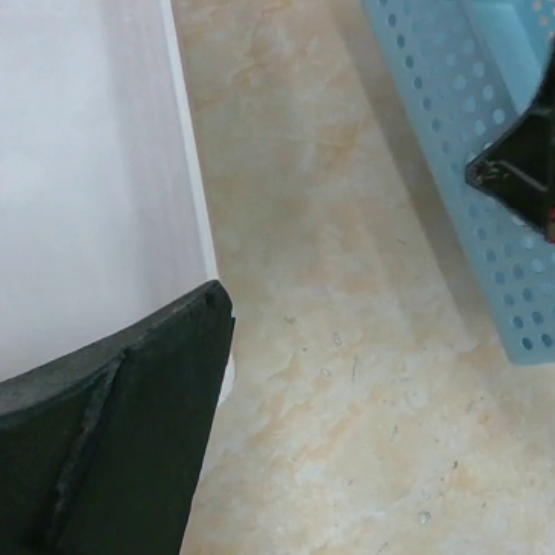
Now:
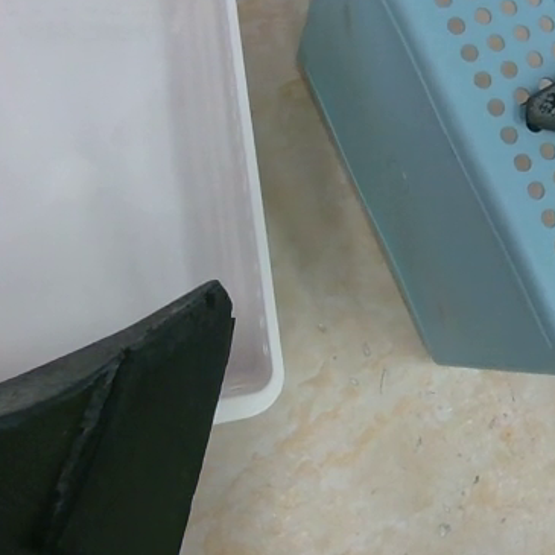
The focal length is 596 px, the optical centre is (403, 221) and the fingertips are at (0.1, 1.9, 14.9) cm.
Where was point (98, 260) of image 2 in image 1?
[47, 264]
